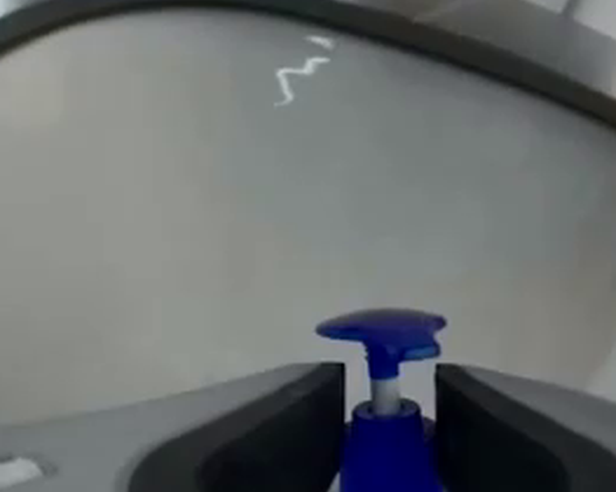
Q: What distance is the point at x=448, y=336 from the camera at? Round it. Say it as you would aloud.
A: Six inches.
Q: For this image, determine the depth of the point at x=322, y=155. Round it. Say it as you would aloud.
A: Six inches.
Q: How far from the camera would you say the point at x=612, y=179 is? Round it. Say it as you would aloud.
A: Five inches.
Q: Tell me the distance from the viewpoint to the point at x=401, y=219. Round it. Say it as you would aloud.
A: Six inches.
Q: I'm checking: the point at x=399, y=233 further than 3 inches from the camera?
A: Yes.
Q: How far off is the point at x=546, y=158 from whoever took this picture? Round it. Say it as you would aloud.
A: Five inches.
